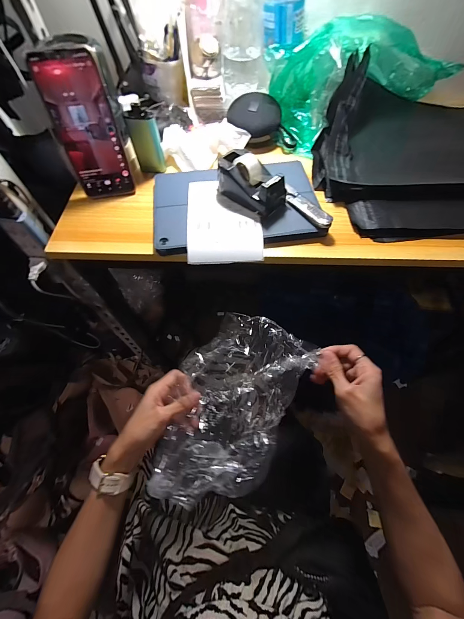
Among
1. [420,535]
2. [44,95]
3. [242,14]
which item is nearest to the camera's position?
[420,535]

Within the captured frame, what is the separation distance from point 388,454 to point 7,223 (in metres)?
0.570

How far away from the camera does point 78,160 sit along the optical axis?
1.223 ft

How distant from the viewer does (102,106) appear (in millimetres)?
336

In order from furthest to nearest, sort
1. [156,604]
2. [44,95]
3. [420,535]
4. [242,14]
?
[242,14], [156,604], [44,95], [420,535]

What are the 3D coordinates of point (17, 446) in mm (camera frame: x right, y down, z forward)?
(-546, 348, 667)

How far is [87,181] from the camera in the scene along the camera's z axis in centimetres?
39.2

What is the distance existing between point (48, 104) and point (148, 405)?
39.9cm

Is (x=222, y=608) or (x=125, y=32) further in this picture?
(x=125, y=32)

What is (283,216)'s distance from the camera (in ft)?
1.218

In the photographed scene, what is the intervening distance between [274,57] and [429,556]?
2.217ft

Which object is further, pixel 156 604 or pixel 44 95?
pixel 156 604

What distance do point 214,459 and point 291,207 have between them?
360mm

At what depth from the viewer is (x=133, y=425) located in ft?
1.110

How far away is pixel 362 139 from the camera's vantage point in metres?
0.441

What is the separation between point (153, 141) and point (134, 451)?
17.44 inches

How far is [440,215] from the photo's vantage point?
0.387 metres

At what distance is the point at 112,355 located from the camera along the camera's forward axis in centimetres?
90.9

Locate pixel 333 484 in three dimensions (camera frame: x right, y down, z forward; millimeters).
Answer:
(309, 533, 798)

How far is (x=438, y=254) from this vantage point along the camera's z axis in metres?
0.346

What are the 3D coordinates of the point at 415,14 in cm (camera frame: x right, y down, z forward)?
(29.0, -46.5, 41.4)

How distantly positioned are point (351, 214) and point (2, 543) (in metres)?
1.032

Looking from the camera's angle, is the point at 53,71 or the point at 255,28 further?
the point at 255,28
